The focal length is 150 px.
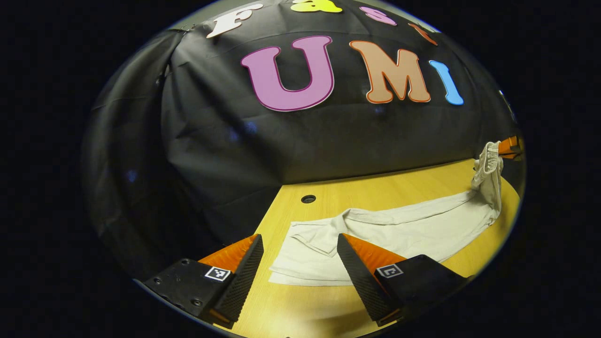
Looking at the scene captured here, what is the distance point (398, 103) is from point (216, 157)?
733 millimetres

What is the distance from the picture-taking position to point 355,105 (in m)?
0.431

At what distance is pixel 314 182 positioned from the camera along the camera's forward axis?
64.1cm

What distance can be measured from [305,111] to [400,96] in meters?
0.358

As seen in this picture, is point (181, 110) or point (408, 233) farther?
point (181, 110)

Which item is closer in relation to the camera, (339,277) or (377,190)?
(339,277)

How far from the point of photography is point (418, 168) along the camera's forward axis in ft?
1.726

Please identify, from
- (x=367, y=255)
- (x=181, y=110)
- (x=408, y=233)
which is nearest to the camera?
(x=367, y=255)

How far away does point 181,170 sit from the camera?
1.634 feet

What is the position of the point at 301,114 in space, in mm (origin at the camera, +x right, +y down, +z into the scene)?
(5, -222, 472)

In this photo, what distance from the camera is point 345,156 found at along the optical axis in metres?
0.541

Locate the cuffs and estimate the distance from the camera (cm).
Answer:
[301, 263], 26.8 cm

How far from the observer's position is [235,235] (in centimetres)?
67.7

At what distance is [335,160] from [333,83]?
1.049 ft

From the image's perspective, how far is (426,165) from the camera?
1.677ft

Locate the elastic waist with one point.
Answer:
(488, 160)

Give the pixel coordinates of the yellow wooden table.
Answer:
[375, 190]

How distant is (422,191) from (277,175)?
1.881ft

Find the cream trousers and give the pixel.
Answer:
(404,230)

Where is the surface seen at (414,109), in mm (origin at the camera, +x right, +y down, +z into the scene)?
(433, -271, 396)

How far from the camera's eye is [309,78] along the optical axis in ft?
1.294
